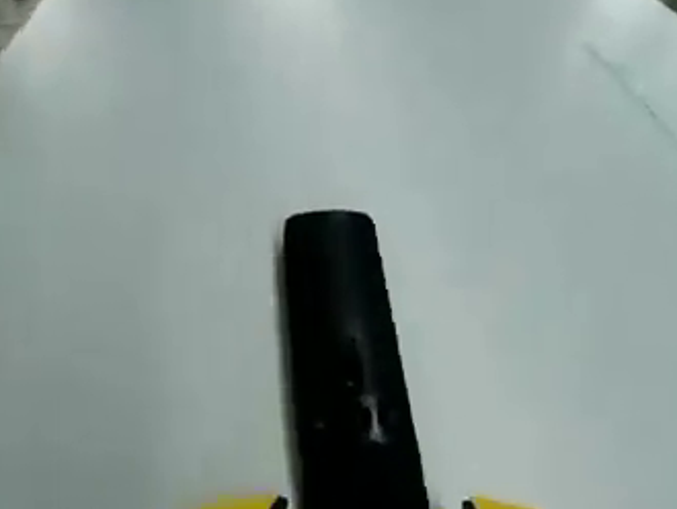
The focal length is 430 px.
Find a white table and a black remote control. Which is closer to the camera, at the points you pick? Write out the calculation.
White table: at (632, 278), depth ≈ 20.1 cm
Black remote control: at (355, 401), depth ≈ 13.4 cm
Depths: 13.4 < 20.1
Answer: black remote control
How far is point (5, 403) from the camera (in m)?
0.126
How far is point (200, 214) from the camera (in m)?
0.183
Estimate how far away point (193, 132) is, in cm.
21.0
